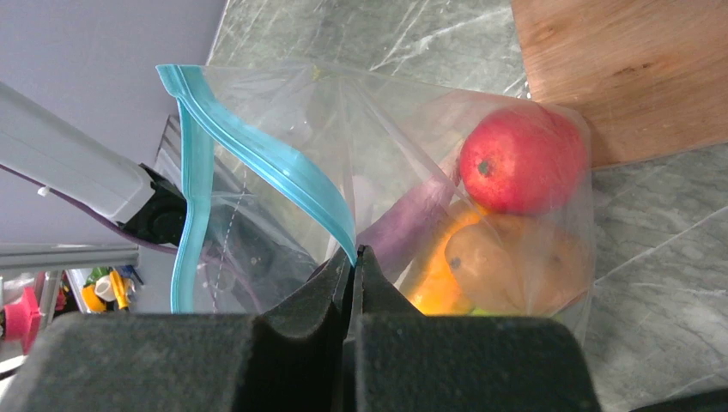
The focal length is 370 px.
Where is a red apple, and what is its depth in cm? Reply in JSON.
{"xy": [524, 150], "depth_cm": 22.5}
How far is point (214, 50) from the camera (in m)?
0.605
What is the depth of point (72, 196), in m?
0.356
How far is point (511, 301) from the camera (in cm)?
23.0
